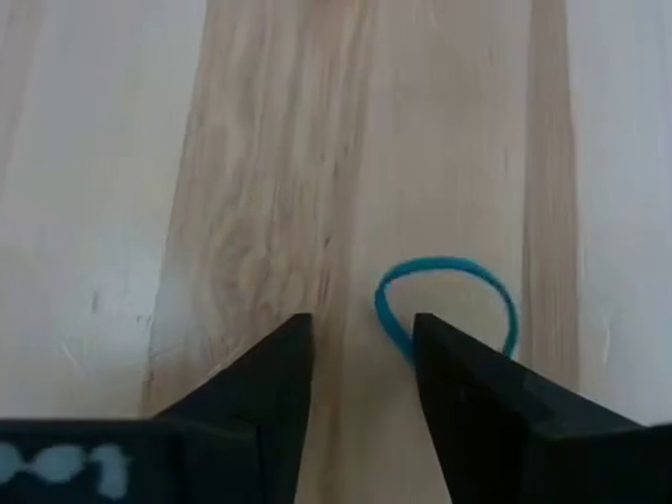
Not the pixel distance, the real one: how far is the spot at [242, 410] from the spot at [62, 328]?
Roughly 6.8 centimeters
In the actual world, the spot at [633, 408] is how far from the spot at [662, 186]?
Roughly 5.6 centimeters
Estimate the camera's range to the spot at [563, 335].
Roughly 11.1 centimeters
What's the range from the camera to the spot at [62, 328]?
Roughly 10.5 centimeters
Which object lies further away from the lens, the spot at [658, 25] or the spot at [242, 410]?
The spot at [658, 25]
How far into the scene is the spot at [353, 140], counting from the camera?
Roughly 11.6 centimeters
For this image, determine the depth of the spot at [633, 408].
Roughly 10.9 centimeters
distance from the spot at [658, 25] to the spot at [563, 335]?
Roughly 9.0 centimeters
